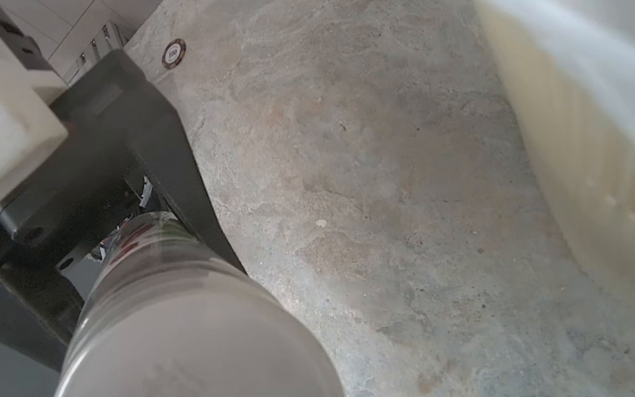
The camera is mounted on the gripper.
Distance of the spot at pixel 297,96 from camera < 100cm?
Yes
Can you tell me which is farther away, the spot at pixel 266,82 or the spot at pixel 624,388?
The spot at pixel 266,82
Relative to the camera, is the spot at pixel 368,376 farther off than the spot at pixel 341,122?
No
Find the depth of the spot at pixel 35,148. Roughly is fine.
7cm
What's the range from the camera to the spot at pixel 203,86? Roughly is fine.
50cm
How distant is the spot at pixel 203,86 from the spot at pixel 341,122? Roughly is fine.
20cm
